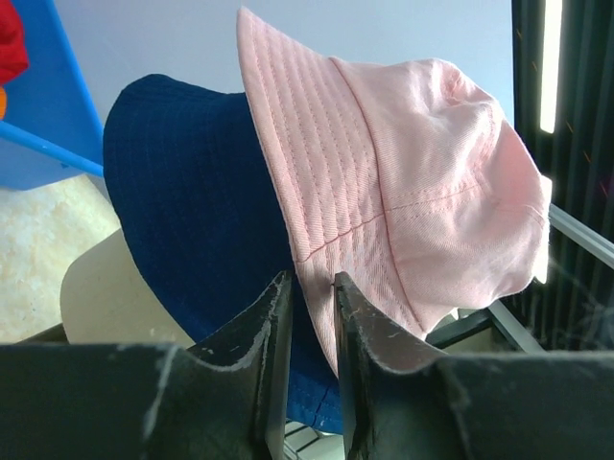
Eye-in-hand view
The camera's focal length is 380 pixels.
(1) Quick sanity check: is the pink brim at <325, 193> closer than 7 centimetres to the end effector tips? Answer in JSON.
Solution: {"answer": true}
